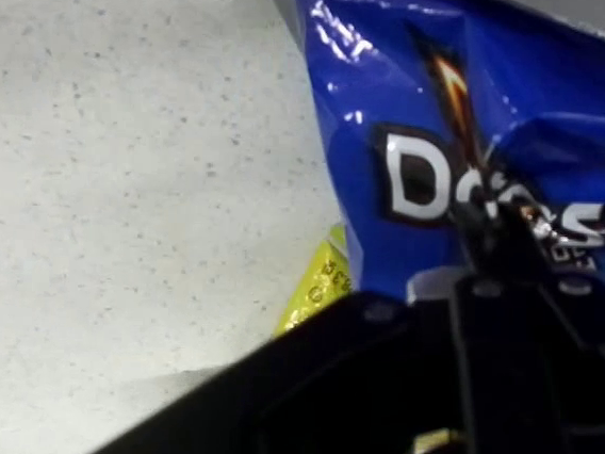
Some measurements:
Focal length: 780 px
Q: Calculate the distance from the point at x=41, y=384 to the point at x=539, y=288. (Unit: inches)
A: 13.9 inches
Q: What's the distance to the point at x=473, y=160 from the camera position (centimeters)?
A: 15.5 centimeters
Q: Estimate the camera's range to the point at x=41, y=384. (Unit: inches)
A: 16.6 inches
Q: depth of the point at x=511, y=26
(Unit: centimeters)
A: 14.9 centimeters
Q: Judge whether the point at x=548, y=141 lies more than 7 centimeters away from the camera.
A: yes
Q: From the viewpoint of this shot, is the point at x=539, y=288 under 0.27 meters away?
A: yes
